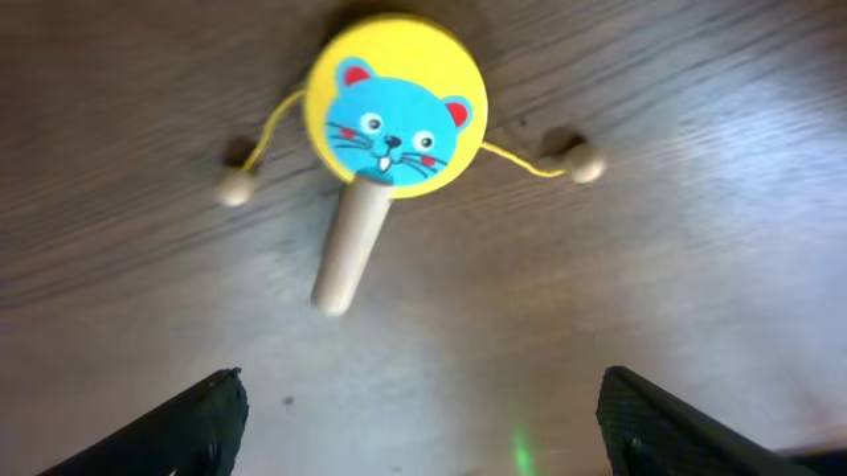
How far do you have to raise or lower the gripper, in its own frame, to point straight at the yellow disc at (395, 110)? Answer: 52mm up
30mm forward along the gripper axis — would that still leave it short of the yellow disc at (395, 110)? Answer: yes
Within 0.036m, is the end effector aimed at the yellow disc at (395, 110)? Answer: no
